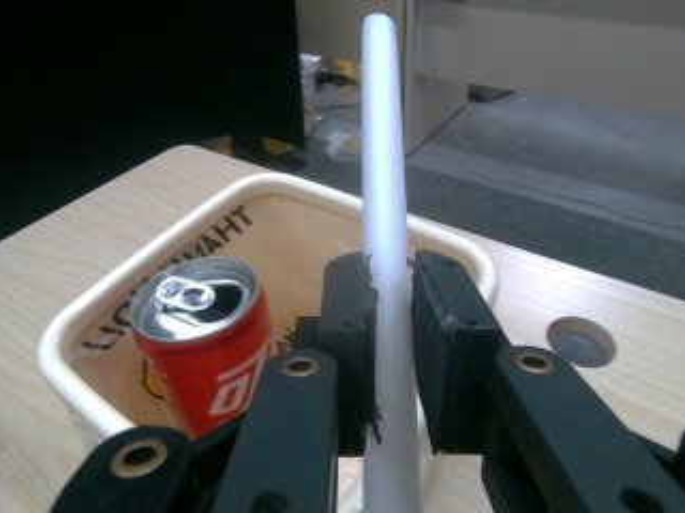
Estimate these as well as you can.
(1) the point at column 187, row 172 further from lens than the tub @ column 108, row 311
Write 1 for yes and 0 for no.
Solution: 1
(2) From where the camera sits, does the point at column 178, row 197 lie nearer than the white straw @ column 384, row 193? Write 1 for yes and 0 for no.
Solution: 0
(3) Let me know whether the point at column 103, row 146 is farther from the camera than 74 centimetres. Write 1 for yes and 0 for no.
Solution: 1
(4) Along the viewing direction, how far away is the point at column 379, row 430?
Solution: 8.3 centimetres
